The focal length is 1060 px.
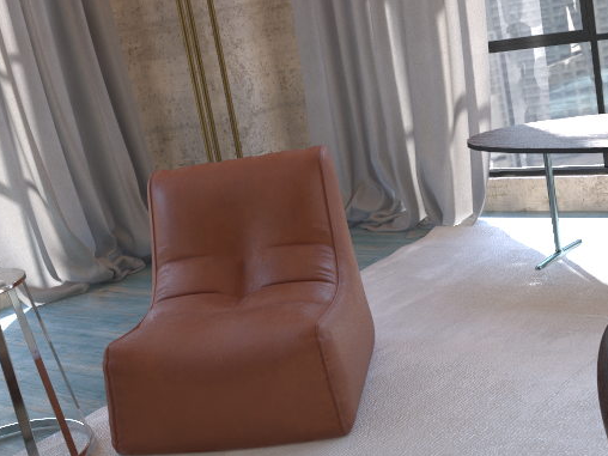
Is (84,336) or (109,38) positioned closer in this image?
(84,336)

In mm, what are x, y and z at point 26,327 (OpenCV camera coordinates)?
(-845, 303, 3181)

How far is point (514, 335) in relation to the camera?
3.71m

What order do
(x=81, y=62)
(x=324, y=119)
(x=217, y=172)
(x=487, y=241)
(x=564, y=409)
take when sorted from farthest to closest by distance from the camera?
(x=324, y=119) > (x=81, y=62) > (x=487, y=241) > (x=217, y=172) > (x=564, y=409)

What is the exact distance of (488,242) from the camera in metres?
4.94

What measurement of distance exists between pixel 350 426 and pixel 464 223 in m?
2.40

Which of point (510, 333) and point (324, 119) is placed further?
point (324, 119)

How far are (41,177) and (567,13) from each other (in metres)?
2.63

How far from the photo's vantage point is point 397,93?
5353mm

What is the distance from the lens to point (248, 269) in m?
3.65

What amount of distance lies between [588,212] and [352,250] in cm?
189

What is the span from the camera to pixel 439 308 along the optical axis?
162 inches

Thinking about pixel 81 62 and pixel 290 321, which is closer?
pixel 290 321

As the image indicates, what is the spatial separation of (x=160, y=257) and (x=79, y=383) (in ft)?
2.21

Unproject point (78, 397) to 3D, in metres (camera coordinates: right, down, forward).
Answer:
(-0.83, 0.63, 3.87)

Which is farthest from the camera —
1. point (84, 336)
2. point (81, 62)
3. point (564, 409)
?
point (81, 62)

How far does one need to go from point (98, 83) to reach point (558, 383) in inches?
125

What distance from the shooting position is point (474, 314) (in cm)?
398

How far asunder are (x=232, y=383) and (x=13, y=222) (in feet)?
8.13

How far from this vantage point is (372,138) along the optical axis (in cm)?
550

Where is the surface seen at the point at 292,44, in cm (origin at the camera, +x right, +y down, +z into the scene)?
(-7, -104, 604)

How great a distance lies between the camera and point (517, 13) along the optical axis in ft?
17.1

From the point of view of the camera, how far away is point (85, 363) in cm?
425
